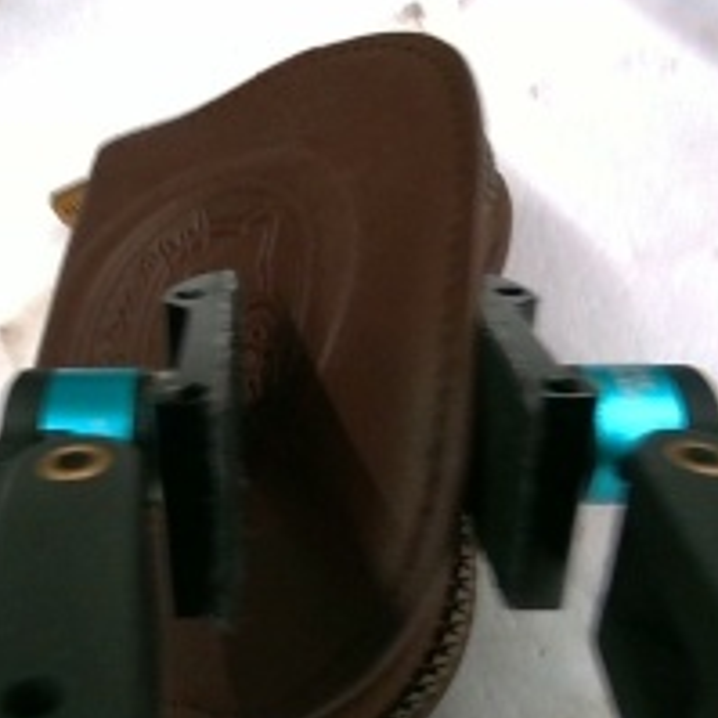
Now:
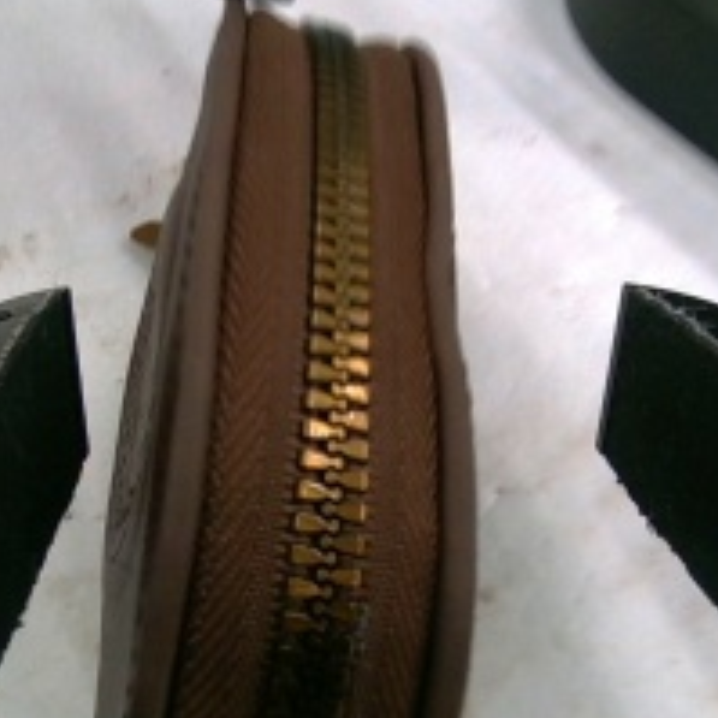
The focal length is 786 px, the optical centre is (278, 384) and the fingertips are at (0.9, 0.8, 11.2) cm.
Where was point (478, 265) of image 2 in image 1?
[615, 230]
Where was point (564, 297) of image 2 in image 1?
out of view
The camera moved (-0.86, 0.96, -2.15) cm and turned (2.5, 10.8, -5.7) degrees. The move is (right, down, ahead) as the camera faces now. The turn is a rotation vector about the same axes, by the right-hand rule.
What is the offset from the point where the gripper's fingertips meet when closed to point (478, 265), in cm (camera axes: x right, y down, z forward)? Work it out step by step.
In image 1: (615, 230)
Lens distortion: small
With the camera's turn undone = (615, 230) rotated by (-2.5, -10.8, 5.7) degrees = (460, 298)
Shift in y = 298 - 265 = 33 px
Pixels from centre = 298 - 384 = -86 px
Depth = (focal length × move down - pixels from centre × move ahead) / shift = (786 × 0.96 - (-86) × (-2.15)) / 33 = (754.56 - 184.9) / 33 = 569.66 / 33 = 17.3 cm
Right of the camera = (x - centre x) × depth / focal length = (478 - 278) × 17.3 / 786 = 4.4 cm
Down from the camera = (y - centre y) × depth / focal length = (265 - 384) × 17.3 / 786 = -2.6 cm
Offset = (right, down, depth) - fingertips = (4.4, -2.6, 17.3) - (0.9, 0.8, 11.2) = (3.5, -3.4, 6.1) cm
Is that point where the fingertips would close? no
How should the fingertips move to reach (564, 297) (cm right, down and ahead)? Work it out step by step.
In image 1: out of view, so can't triangulate
Depth ≈ 16.0 cm
Right of the camera = (x - centre x) × depth / focal length = (564 - 278) × 16.0 / 786 = 5.8 cm
Down from the camera = (y - centre y) × depth / focal length = (297 - 384) × 16.0 / 786 = -1.8 cm
Offset = (right, down, depth) - fingertips = (5.8, -1.8, 16.0) - (0.9, 0.8, 11.2) = (4.9, -2.6, 4.8) cm
Is that point where the fingertips would close? no
